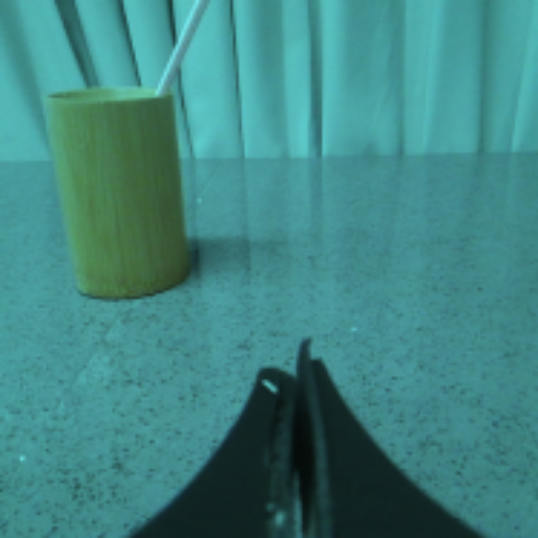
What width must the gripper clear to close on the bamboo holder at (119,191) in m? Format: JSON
{"value_m": 0.078}
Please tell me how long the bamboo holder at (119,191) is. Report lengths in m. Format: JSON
{"value_m": 0.149}
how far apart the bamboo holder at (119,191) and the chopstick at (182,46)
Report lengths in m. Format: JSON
{"value_m": 0.107}
